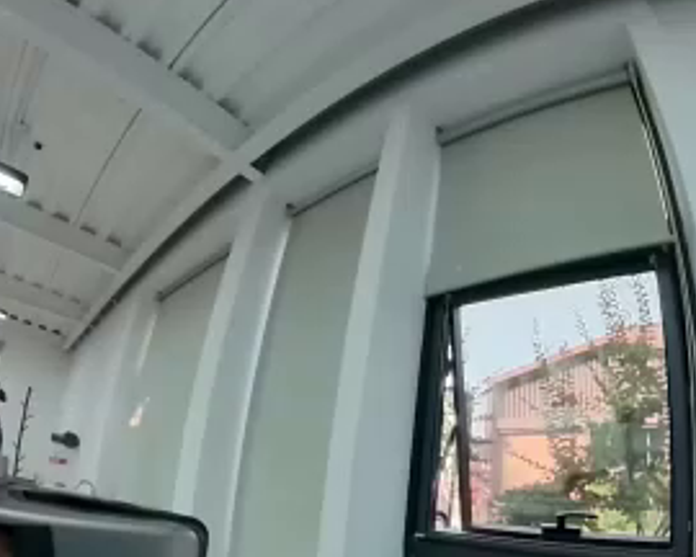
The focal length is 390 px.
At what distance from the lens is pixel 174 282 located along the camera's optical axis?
3.31m

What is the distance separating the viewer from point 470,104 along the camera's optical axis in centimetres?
145.7

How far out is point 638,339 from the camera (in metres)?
0.87

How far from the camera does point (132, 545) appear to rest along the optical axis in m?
0.13

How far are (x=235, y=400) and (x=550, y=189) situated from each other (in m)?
1.47

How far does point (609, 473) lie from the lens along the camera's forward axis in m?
0.78

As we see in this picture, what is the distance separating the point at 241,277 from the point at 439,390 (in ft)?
3.77

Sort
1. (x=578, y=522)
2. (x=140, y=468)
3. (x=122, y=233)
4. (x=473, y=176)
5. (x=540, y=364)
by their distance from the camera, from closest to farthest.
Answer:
(x=578, y=522), (x=540, y=364), (x=473, y=176), (x=140, y=468), (x=122, y=233)

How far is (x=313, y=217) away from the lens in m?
2.03

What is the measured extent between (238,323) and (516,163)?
1.32 metres

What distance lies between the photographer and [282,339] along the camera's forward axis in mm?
1722

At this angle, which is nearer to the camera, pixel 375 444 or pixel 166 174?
pixel 375 444

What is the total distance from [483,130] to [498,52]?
0.28 metres

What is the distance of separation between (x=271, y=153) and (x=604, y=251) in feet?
5.86

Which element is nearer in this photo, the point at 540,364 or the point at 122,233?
the point at 540,364

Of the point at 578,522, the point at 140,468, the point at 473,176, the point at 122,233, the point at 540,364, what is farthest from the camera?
the point at 122,233

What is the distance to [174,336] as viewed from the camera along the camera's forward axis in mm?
2839

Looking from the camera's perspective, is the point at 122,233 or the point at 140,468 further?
the point at 122,233

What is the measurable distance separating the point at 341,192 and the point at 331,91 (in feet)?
1.50

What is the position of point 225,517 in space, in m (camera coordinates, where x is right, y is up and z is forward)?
(-0.559, -0.936, 1.427)

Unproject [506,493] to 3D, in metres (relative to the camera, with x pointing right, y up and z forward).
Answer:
(0.458, -0.625, 0.960)

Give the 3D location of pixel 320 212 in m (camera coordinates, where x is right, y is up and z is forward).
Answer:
(-0.132, 0.318, 1.997)

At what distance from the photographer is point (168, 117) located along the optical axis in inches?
77.10
